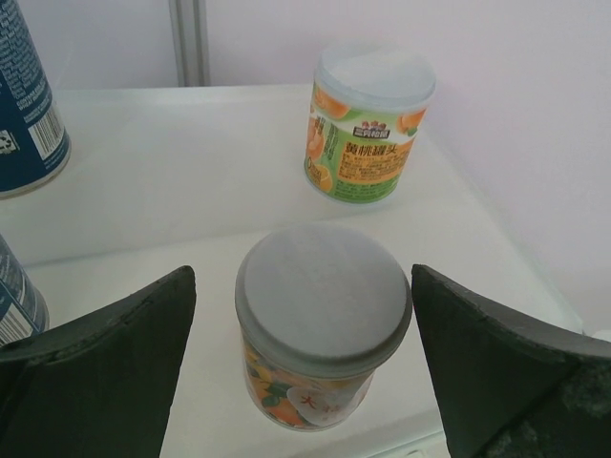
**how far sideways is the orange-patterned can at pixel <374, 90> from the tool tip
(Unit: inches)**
Right: 1.6 inches

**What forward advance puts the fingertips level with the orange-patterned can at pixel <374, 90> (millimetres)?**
112 millimetres

